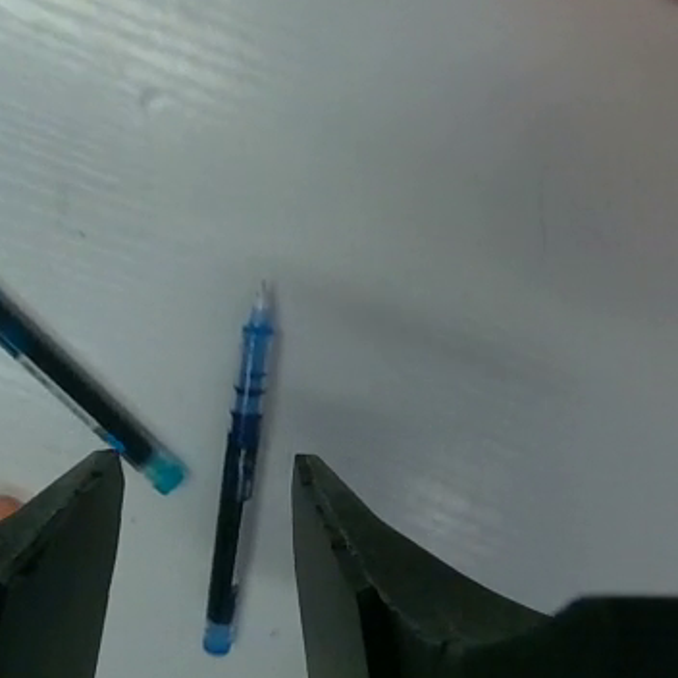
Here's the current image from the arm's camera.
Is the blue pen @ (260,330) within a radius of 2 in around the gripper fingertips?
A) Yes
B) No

B) No

